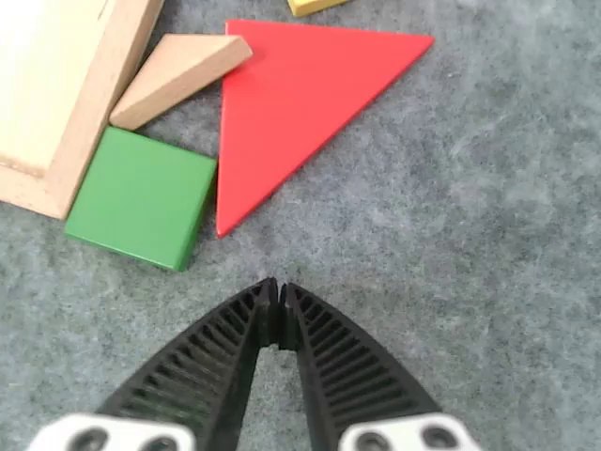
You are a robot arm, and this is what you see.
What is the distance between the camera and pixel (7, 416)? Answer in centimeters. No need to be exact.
13 cm
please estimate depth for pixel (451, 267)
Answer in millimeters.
139 mm
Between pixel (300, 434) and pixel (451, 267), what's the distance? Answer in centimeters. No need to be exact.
7 cm
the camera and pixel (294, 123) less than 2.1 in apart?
no
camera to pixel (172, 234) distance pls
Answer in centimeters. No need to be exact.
12 cm
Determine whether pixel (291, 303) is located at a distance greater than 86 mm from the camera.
yes
